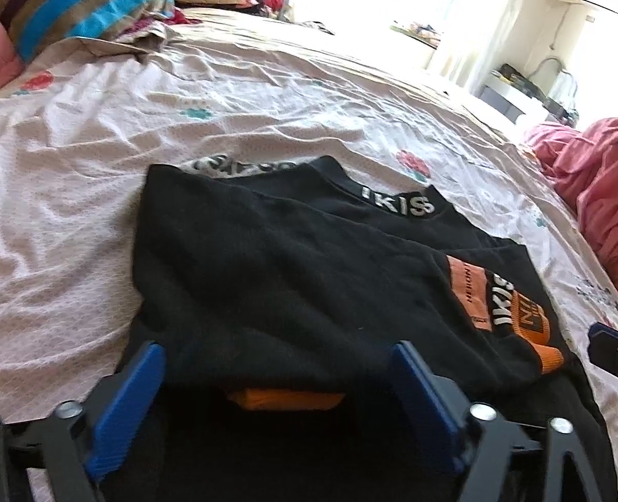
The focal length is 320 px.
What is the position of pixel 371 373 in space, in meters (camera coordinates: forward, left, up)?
(0.130, -0.028, -0.053)

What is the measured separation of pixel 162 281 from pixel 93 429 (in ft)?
0.32

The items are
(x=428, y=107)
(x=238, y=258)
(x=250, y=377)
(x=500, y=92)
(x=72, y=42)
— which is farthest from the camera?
(x=500, y=92)

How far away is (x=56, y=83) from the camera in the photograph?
285mm

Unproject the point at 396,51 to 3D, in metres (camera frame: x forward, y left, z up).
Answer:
(2.329, -0.823, 1.769)

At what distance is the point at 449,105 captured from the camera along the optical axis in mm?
948

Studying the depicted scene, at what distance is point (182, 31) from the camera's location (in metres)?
0.69

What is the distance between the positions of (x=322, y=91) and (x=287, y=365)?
0.49m

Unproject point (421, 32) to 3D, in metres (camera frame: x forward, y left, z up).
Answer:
(2.221, -1.074, 1.967)

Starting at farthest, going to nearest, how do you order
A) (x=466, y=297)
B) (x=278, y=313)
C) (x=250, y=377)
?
1. (x=466, y=297)
2. (x=278, y=313)
3. (x=250, y=377)

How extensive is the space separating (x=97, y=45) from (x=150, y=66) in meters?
0.13

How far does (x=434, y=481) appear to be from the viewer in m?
0.12

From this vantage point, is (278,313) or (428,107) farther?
(428,107)

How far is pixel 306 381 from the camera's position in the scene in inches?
4.68

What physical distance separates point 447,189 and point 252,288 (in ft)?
1.13

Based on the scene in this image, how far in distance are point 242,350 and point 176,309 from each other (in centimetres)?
3.8

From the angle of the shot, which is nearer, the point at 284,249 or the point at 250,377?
the point at 250,377

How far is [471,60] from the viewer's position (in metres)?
2.29

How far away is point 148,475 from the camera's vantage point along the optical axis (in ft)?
0.27

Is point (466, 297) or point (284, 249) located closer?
point (284, 249)

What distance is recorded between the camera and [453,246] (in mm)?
283

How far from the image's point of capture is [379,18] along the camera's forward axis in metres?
2.15

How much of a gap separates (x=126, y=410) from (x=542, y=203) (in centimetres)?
74.5
